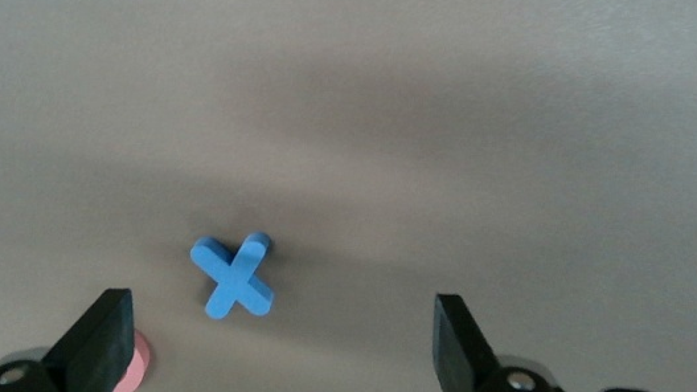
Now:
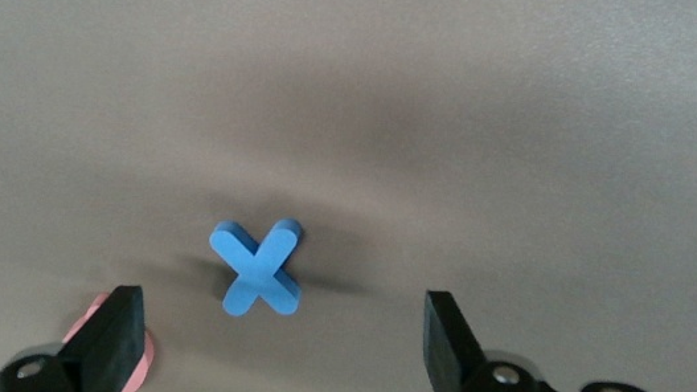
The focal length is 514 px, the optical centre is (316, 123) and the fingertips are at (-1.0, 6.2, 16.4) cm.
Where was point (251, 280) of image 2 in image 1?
[229, 287]
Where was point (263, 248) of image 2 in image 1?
[237, 259]
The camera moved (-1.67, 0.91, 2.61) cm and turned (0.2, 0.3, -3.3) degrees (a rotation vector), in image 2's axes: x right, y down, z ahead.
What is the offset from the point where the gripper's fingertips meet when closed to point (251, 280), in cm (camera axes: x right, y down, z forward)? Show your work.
Same point in image 1: (229, 287)
Lens distortion: small
With the camera's turn undone = (229, 287) rotated by (-0.2, -0.3, 3.3) degrees = (217, 284)
Disparity in x = 217 - 251 = -34 px
Pixels from centre = 217 - 316 = -99 px
Depth = (focal length * move right - pixels from centre * move ahead) / disparity = (514 * (-1.67) - (-99) * 2.61) / (-34) = (-858.38 - (-258.39)) / (-34) = -599.99 / (-34) = 17.6 cm
Right of the camera = (x - centre x) * depth / focal length = (251 - 316) * 17.6 / 514 = -2.2 cm
Down from the camera = (y - centre y) * depth / focal length = (280 - 123) * 17.6 / 514 = 5.4 cm
From the fingertips = (right, down, depth) - fingertips = (-2.2, 5.4, 17.6) - (-1.0, 6.2, 16.4) = (-1.2, -0.8, 1.2) cm
Between the fingers? maybe
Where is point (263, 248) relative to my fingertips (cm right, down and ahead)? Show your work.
Same point in image 1: (237, 259)
Lens distortion: small
With the camera's turn undone = (237, 259) rotated by (-0.2, -0.3, 3.3) degrees = (226, 256)
Disparity in x = 226 - 263 = -37 px
Pixels from centre = 226 - 316 = -90 px
Depth = (focal length * move right - pixels from centre * move ahead) / disparity = (514 * (-1.67) - (-90) * 2.61) / (-37) = (-858.38 - (-234.9)) / (-37) = -623.48 / (-37) = 16.9 cm
Right of the camera = (x - centre x) * depth / focal length = (263 - 316) * 16.9 / 514 = -1.7 cm
Down from the camera = (y - centre y) * depth / focal length = (248 - 123) * 16.9 / 514 = 4.1 cm
From the fingertips = (right, down, depth) - fingertips = (-1.7, 4.1, 16.9) - (-1.0, 6.2, 16.4) = (-0.7, -2.1, 0.5) cm
Between the fingers? no
